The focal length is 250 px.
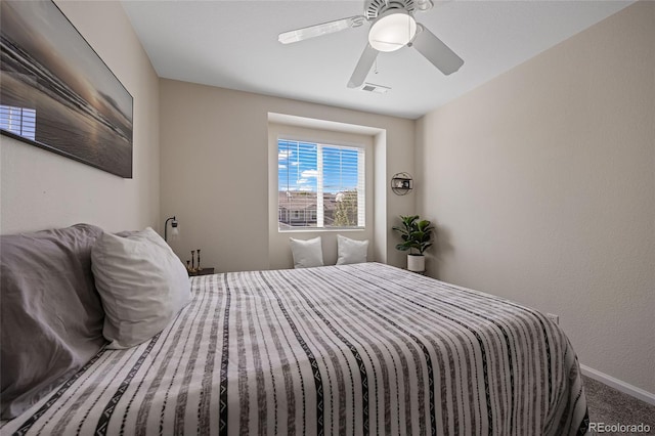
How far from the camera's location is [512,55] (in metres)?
2.29

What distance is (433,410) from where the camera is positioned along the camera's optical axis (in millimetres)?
849

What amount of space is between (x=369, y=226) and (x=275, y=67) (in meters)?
2.51

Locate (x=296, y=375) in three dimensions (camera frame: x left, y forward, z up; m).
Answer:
(0.09, 0.74, -0.45)

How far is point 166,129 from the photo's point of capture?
264cm

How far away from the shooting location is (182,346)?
886mm

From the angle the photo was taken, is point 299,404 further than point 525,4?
No

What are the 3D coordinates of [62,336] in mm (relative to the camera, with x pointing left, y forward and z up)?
(750, 721, -335)

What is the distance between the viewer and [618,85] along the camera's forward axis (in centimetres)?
180

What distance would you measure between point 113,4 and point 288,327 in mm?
2193

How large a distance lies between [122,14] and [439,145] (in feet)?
11.1

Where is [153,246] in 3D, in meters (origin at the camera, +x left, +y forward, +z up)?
(0.78, 1.13, -0.13)

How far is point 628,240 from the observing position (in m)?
1.76

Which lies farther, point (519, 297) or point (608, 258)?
point (519, 297)

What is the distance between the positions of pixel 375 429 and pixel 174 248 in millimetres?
2632

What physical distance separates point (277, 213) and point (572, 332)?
10.4 ft

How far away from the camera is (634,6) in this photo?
172 centimetres

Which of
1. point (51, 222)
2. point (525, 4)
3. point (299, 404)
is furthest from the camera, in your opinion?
point (525, 4)

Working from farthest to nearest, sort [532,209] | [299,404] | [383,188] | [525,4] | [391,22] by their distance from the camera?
[383,188], [532,209], [525,4], [391,22], [299,404]

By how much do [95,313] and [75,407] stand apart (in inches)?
14.6

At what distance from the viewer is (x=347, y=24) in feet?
4.62

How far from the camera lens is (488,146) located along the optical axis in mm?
2746

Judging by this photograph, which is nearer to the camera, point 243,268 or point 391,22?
point 391,22
